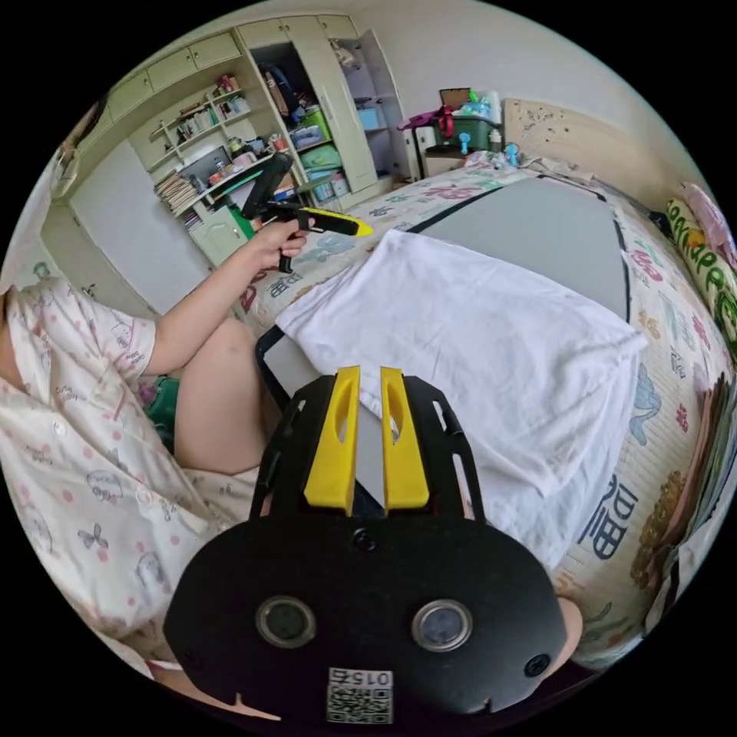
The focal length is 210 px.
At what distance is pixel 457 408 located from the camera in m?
0.239

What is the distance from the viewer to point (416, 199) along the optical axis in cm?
68.9

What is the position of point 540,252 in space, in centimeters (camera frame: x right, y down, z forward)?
(38.5, -27.1, 34.8)

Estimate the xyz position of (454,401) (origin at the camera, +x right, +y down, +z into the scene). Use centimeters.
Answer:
(10.3, 3.3, 24.5)

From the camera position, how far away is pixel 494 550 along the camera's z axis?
0.039 m

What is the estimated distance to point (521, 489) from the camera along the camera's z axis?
17.9 cm

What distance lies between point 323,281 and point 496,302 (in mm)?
378

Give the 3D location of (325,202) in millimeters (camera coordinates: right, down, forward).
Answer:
(-541, -2117, 2162)

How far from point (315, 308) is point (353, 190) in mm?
2828

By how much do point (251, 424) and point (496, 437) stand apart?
15.94 inches

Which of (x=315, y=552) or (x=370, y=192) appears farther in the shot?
(x=370, y=192)

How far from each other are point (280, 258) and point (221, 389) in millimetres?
269

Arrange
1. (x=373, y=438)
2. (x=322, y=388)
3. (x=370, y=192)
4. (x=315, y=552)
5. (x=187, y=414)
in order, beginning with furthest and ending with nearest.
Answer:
(x=370, y=192) → (x=187, y=414) → (x=373, y=438) → (x=322, y=388) → (x=315, y=552)

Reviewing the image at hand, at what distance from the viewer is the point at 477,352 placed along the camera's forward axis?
267 millimetres

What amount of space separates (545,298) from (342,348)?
36.0cm

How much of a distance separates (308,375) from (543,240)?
24.61 inches

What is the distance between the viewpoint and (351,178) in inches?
81.17

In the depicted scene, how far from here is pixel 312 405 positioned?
0.298 feet

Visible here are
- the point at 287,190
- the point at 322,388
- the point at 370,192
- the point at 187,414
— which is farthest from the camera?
the point at 370,192

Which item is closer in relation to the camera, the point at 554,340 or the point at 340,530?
the point at 340,530

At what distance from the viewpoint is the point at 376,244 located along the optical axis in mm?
533

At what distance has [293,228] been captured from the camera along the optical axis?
1.033 feet

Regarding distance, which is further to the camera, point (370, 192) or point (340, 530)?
point (370, 192)
